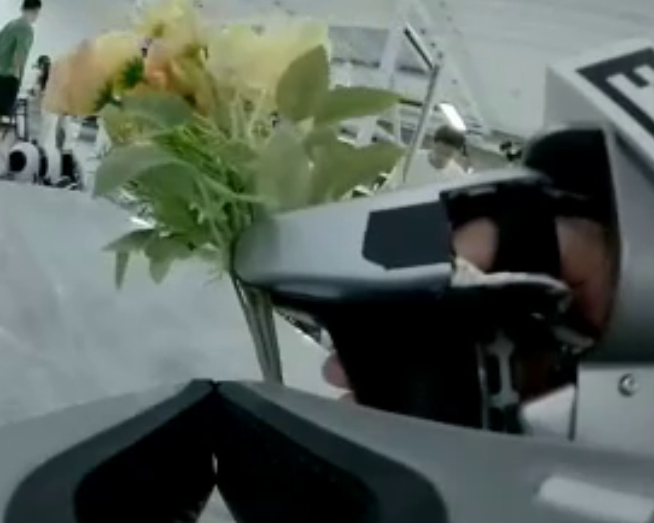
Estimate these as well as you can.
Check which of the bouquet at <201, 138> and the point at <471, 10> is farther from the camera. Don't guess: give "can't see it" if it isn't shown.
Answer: point at <471, 10>
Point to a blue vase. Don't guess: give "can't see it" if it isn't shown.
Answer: can't see it
